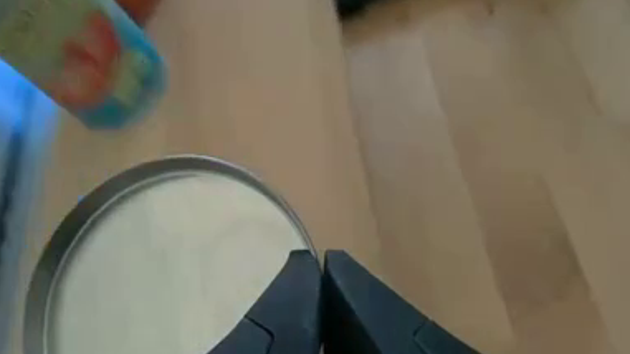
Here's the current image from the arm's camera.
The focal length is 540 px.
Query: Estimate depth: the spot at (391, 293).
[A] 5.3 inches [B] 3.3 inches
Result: B
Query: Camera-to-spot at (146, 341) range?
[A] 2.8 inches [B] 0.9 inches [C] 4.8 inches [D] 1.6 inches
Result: C
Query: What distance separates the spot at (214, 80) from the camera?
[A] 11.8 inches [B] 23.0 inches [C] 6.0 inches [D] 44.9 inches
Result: A
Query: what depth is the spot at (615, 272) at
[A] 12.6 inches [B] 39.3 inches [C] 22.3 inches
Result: A
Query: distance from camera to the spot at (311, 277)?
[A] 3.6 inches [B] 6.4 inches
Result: A
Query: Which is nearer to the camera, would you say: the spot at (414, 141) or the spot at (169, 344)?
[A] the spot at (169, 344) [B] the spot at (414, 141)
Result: A
